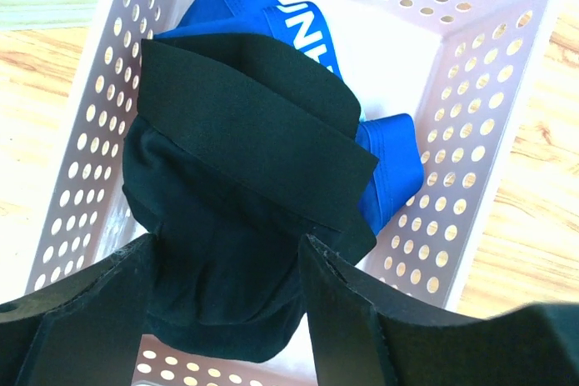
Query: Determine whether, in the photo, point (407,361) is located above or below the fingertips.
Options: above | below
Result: below
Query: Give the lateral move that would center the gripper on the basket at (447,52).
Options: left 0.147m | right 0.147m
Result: right 0.147m
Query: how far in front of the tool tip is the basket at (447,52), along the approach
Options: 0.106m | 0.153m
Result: 0.153m
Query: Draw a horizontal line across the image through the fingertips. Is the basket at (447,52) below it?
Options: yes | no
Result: no
